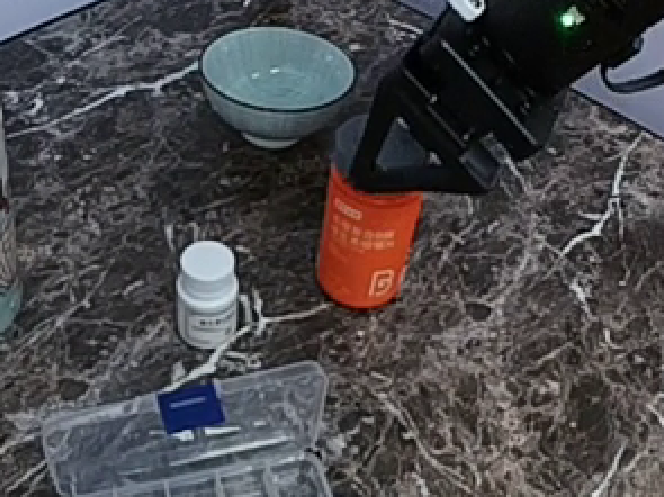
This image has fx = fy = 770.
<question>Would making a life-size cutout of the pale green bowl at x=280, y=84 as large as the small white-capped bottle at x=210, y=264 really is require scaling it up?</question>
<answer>No.</answer>
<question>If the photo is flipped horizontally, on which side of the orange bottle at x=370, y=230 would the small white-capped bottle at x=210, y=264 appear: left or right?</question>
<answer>Right.</answer>
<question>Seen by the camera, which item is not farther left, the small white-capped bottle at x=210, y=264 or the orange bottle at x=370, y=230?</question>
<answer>The orange bottle.</answer>
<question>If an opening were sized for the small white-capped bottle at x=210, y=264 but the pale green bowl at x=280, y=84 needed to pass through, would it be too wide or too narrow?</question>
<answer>Too narrow.</answer>
